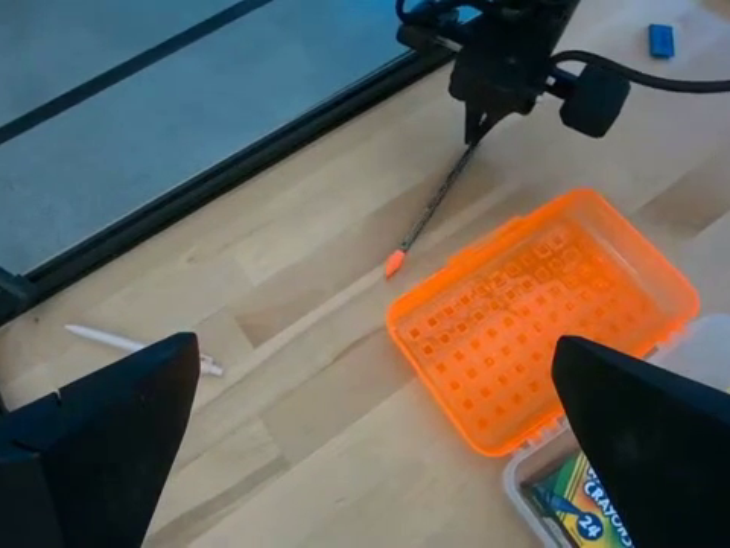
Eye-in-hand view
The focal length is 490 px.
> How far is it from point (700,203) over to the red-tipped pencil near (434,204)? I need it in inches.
9.5 in
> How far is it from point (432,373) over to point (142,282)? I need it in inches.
10.3 in
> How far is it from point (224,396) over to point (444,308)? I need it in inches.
7.6 in
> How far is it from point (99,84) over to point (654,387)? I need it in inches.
73.8 in
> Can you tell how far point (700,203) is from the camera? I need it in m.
0.468 m
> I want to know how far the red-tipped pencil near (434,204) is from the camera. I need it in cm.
45.8 cm
